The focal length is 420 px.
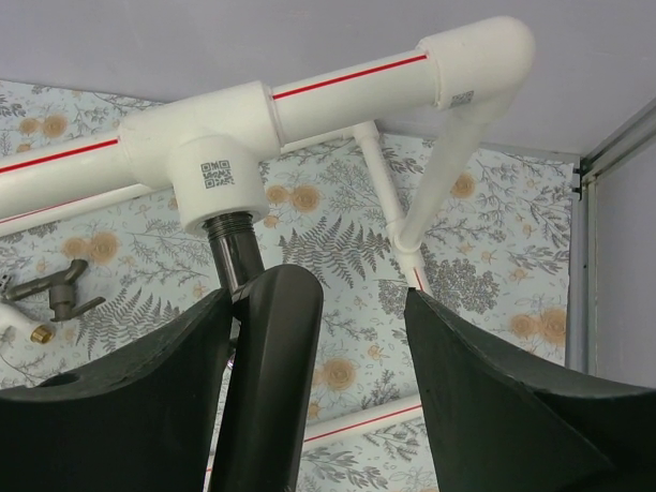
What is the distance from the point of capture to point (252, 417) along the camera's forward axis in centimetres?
11.4

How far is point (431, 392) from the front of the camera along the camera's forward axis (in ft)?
0.382

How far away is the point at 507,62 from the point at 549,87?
0.368 m

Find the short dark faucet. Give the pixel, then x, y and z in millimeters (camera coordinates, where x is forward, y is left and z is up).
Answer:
(53, 292), at (536, 357, -60)

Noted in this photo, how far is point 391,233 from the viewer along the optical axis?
1.803 feet

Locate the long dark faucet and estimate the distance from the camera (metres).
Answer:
(264, 377), 0.119 metres

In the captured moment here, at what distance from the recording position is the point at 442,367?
0.106 meters

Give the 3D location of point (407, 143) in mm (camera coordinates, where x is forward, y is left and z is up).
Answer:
(604, -114, 147)

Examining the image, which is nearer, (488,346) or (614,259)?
(488,346)

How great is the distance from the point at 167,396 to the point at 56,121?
0.707m

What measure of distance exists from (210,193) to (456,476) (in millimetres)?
126

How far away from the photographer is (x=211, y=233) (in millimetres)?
174

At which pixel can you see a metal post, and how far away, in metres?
(583, 259), 0.563 metres

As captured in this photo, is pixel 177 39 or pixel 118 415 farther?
pixel 177 39

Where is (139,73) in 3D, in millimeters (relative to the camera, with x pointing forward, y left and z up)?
(592, 267, 245)

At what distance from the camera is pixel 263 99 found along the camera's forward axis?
173 millimetres

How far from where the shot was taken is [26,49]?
0.584 meters

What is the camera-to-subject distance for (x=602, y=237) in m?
0.580

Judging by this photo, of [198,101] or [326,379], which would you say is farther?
[326,379]

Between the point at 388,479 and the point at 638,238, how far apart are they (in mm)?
418
